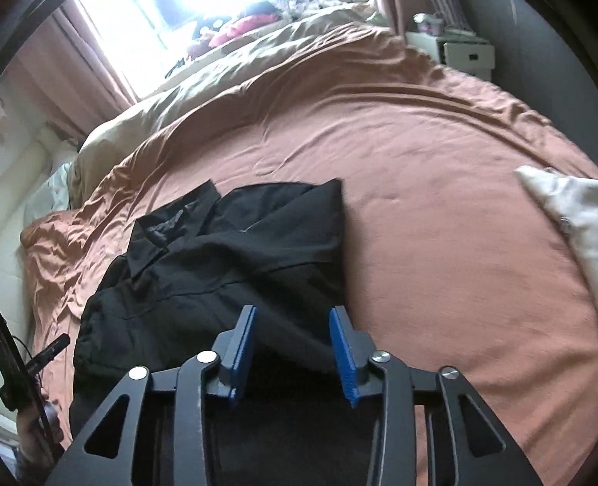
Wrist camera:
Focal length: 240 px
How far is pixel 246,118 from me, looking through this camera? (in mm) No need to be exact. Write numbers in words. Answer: five hundred thirty-five millimetres
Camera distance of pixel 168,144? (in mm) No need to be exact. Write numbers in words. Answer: five hundred forty-eight millimetres
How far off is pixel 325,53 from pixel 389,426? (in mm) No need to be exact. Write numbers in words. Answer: six hundred seventy-nine millimetres
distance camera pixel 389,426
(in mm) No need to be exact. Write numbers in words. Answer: forty-five millimetres
